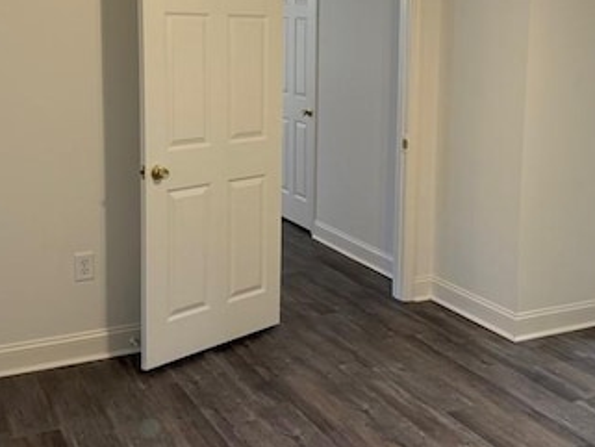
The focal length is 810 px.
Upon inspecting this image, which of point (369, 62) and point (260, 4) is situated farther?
point (369, 62)

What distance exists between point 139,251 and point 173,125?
63 centimetres

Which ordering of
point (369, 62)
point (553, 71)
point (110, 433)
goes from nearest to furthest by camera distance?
1. point (110, 433)
2. point (553, 71)
3. point (369, 62)

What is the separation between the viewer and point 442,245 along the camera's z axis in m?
4.46

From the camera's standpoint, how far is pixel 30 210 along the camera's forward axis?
350 cm

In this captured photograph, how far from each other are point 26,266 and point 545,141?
95.2 inches

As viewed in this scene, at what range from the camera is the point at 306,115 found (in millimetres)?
5686

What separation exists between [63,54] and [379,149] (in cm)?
208

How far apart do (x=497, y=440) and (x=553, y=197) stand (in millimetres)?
1341

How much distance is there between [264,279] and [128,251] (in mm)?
671

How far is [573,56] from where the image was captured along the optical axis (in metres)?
3.78

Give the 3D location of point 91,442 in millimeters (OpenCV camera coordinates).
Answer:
(-736, 778, 3083)

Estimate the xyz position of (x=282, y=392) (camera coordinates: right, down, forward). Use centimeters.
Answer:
(-6, 69, 348)

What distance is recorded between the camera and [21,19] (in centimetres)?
330

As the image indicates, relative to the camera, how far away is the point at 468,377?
11.8ft

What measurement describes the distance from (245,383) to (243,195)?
85 cm

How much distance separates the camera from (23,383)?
140 inches

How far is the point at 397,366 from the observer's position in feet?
12.2

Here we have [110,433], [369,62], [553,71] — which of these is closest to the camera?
[110,433]

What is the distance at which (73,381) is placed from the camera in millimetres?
3567

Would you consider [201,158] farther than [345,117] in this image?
No

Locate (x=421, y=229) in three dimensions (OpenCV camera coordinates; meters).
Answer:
(0.69, 0.03, 4.49)
